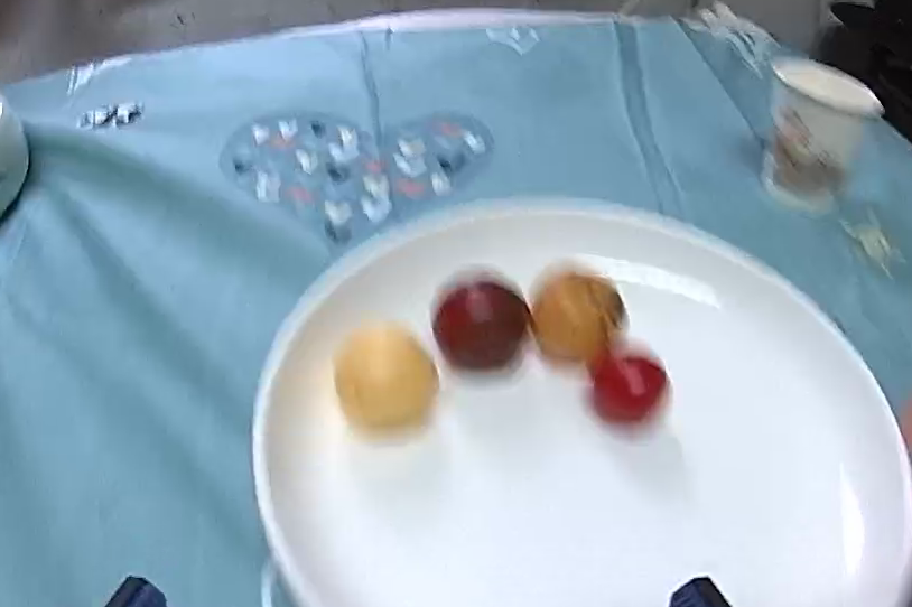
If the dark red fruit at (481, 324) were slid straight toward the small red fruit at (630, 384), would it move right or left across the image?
Right
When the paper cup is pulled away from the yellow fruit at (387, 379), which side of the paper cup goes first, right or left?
Right
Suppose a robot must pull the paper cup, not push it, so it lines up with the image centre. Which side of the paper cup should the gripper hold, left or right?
Left
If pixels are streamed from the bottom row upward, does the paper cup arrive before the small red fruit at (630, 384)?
No
